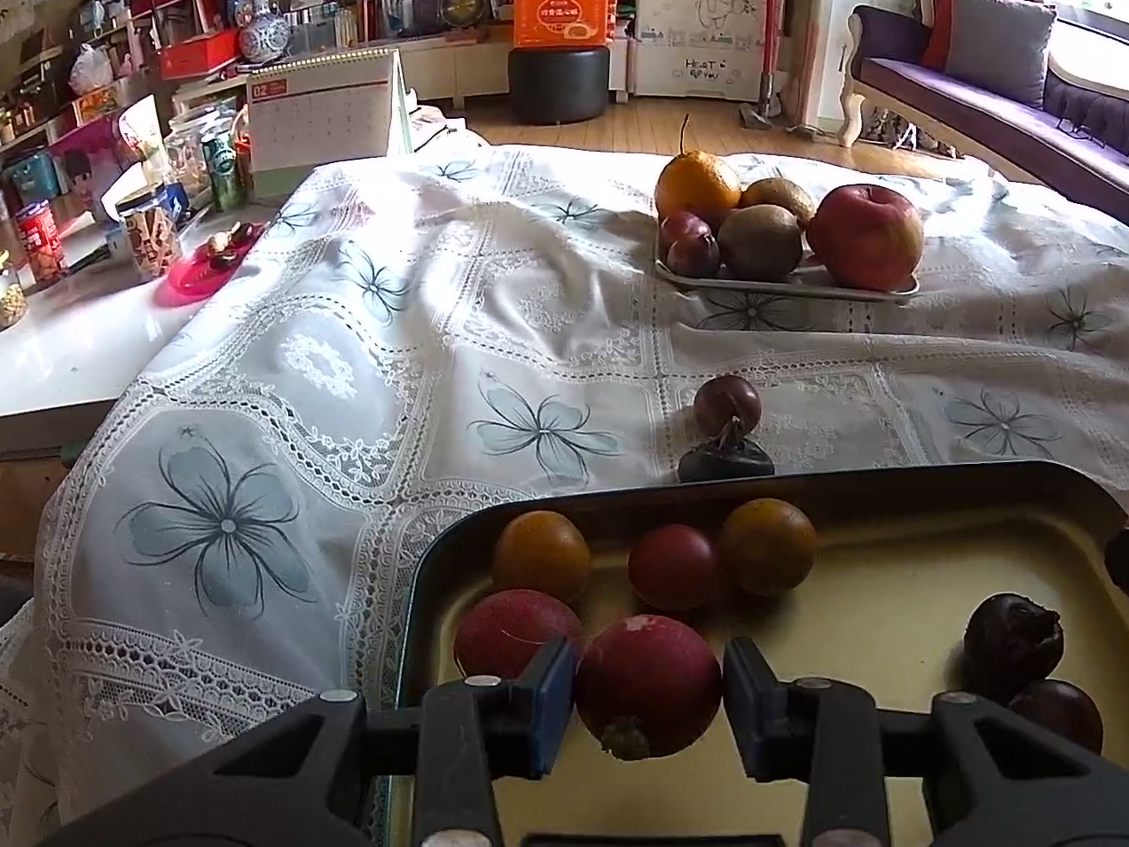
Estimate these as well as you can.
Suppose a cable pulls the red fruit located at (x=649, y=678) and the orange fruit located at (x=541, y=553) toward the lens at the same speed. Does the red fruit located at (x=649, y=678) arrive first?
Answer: Yes.
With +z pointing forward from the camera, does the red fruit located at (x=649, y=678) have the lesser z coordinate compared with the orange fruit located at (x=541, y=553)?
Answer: Yes.
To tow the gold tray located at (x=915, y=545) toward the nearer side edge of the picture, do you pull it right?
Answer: Yes.
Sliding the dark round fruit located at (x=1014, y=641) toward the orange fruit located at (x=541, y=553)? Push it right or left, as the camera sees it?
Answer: Left.
